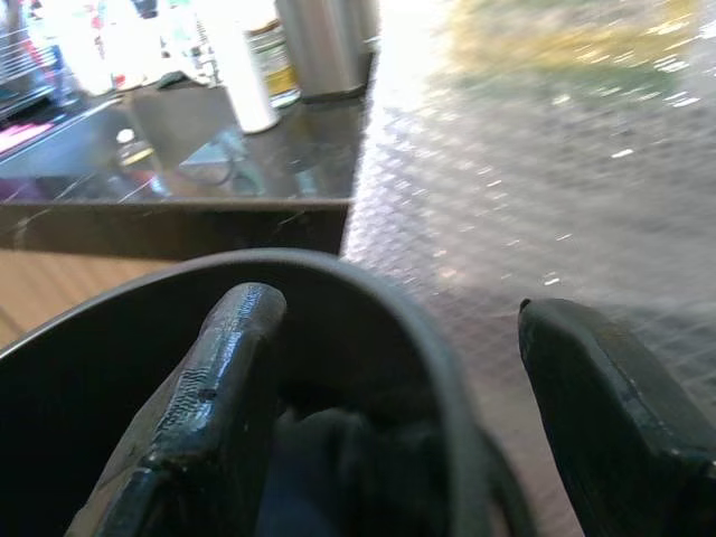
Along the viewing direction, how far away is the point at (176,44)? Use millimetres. 935 mm.
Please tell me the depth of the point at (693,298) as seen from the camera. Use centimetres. 16.3 cm.
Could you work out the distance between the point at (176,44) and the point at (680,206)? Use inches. 40.3 in.
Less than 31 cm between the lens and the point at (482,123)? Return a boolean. True
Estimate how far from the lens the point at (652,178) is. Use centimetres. 15.7 cm.
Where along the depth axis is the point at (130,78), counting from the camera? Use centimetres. 101.5 cm.
